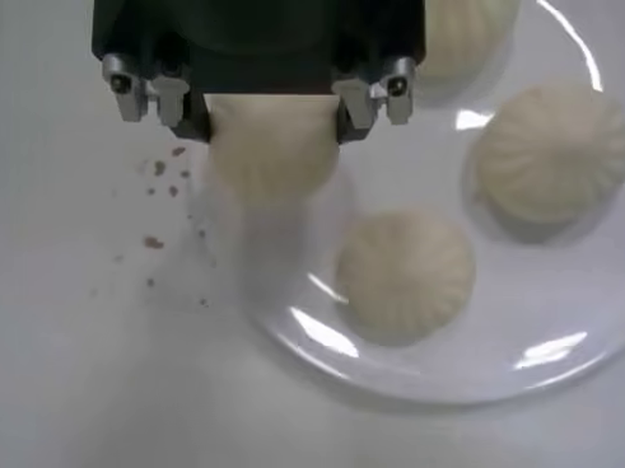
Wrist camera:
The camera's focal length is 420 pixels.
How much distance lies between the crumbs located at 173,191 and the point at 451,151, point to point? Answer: 20.7 centimetres
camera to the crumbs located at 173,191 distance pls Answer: 32.1 centimetres
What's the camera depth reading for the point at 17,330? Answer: 33.3 centimetres
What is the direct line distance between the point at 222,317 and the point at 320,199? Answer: 11.7 centimetres
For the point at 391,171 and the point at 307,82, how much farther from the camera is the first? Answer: 14.0 centimetres
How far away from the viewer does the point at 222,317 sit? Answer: 31.6 centimetres
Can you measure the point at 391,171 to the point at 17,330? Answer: 32.7 centimetres
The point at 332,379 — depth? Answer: 30.5 centimetres
